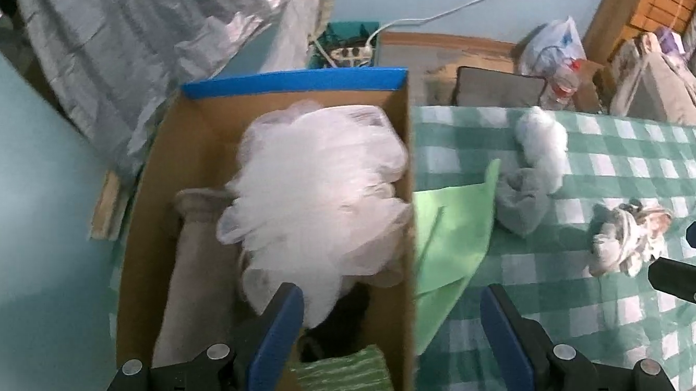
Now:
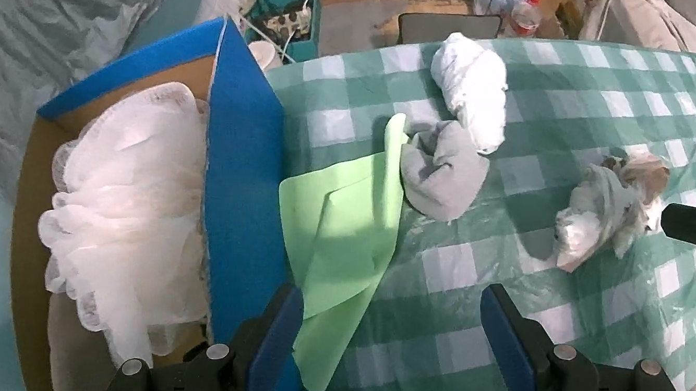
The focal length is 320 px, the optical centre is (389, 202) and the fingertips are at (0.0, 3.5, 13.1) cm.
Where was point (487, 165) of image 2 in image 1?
[548, 202]
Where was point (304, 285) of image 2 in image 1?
[419, 270]
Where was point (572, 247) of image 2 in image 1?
[602, 259]
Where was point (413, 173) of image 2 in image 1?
[505, 200]
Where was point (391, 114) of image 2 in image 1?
[489, 158]
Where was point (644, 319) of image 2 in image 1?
[647, 327]
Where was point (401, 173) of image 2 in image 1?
[495, 200]
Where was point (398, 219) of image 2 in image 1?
[490, 231]
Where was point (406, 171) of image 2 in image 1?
[499, 198]
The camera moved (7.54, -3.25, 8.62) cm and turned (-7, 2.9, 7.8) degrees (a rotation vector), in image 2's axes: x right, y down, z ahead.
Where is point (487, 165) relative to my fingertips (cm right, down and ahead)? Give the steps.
Match in image 1: (548, 202)
Lens distortion: too large to triangulate
Estimated depth ≈ 21.6 cm
Right of the camera ≈ 6.8 cm
Down from the camera ≈ -2.6 cm
From the fingertips = (right, down, depth) - fingertips = (6.8, -2.6, 21.6) - (0.0, 3.5, 13.1) = (6.8, -6.1, 8.5) cm
Between the fingers? no
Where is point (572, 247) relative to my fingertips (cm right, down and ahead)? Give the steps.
Match in image 1: (602, 259)
Lens distortion: large, but it mostly cancels out here
Without the rotation = (602, 259) rotated by (7, -2.9, -7.8) degrees = (581, 191)
Disparity in y = 191 - 247 = -56 px
Pixels from centre = 191 - 202 = -11 px
Depth = (focal length × move down - pixels from centre × move ahead) / disparity = (320 × (-3.25) - (-11) × 8.62) / (-56) = (-1040 - (-94.82)) / (-56) = -945.18 / (-56) = 16.9 cm
Right of the camera ≈ 11.0 cm
Down from the camera ≈ 2.7 cm
From the fingertips = (right, down, depth) - fingertips = (11.0, 2.7, 16.9) - (0.0, 3.5, 13.1) = (11.0, -0.8, 3.8) cm
Between the fingers? no
